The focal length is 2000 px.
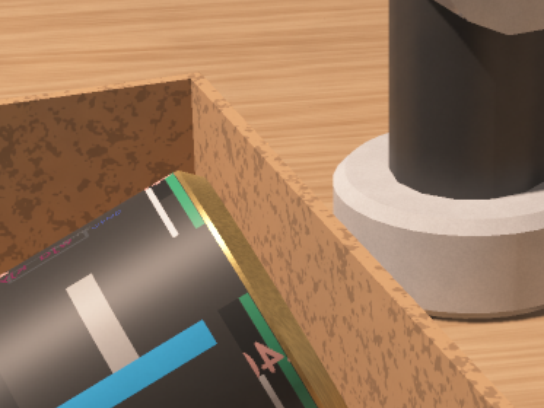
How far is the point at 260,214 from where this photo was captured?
0.580 metres

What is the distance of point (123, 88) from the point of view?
0.622 m

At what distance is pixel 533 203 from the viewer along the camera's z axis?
63.2cm

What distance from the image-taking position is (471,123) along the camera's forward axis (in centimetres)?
62.6

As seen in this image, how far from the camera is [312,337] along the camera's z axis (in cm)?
55.0

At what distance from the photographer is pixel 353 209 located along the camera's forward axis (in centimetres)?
64.1

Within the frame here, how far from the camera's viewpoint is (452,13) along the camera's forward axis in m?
0.612

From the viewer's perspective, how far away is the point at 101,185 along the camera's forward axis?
2.074ft

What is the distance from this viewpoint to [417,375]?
1.563 feet
